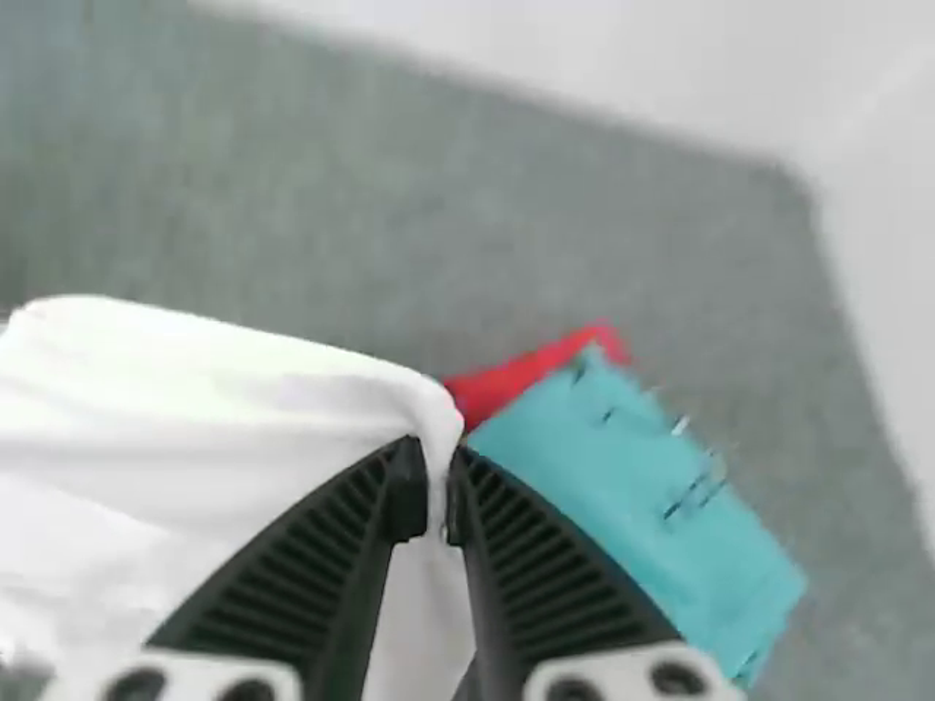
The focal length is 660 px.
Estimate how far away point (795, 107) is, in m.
0.557
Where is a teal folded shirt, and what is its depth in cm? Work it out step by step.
Location: (643, 484)
Edge pixels: (527, 390), (785, 621)
Span in pixels = √((785 - 527)² + (621 - 390)²) = 346 px
Physical span ≈ 16.9 cm
Depth = focal length × physical span / span in pixels = 660 × 16.9 / 346 = 32.2 cm
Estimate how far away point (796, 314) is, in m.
0.538
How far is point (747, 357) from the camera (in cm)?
49.3
